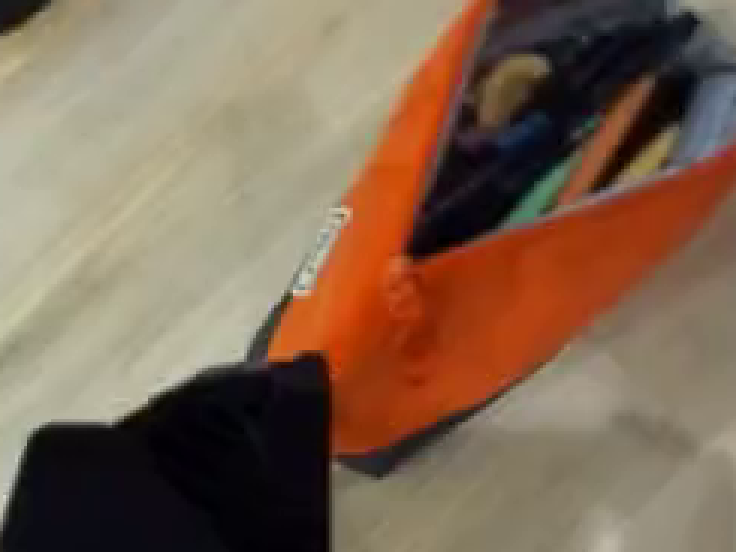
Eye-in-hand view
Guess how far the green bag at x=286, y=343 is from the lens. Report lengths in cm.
not in view

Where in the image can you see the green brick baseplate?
not visible

bag visible? Yes or no?
yes

What is the true 3D distance from pixel x=435, y=294 to pixel x=466, y=260? Report lengths in cm.
1.5

Estimate how far from the lens pixel x=179, y=297 is. Report lengths in cm.
46.1

